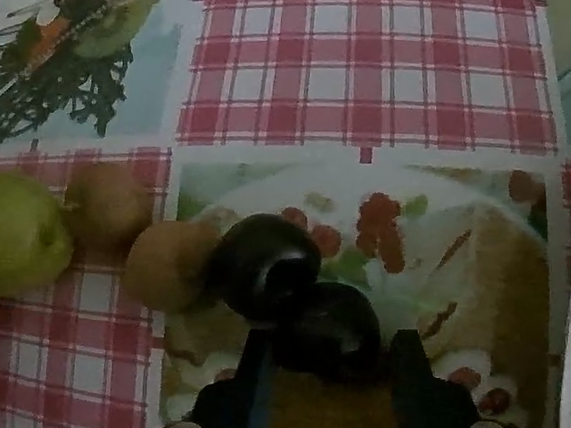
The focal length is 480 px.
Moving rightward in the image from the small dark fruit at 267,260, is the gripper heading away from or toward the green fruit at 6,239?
Away from.
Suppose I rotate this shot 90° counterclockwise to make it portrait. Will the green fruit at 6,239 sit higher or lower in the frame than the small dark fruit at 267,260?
Lower.
